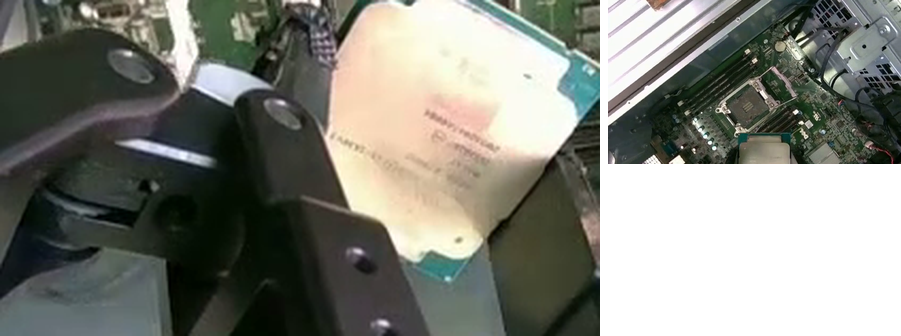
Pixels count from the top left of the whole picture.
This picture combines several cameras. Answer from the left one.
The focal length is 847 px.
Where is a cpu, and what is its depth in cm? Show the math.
Pixel: (456, 132)
Edges: (334, 59), (534, 180)
Span in pixels = √((534 − 334)² + (180 − 59)²) = 234 px
Physical span ≈ 4.4 cm
Distance from the camera = focal length × physical span ÷ span in pixels = 847 × 4.4 ÷ 234 = 15.9 cm
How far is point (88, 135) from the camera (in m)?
0.097
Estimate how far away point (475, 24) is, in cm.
14.2
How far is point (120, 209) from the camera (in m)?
0.107
